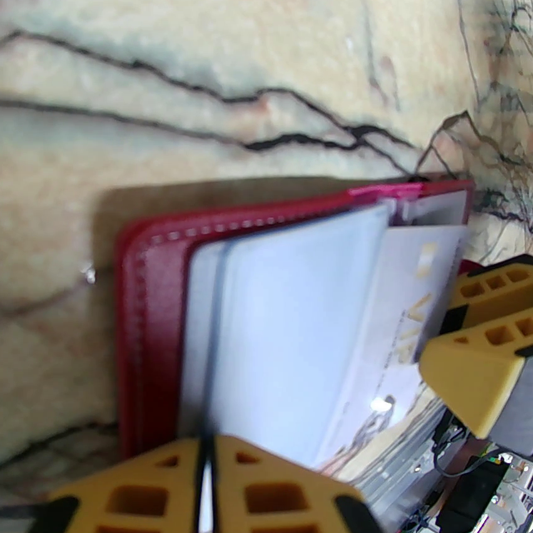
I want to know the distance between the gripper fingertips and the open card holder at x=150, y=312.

About 0.041 m from the open card holder at x=150, y=312.

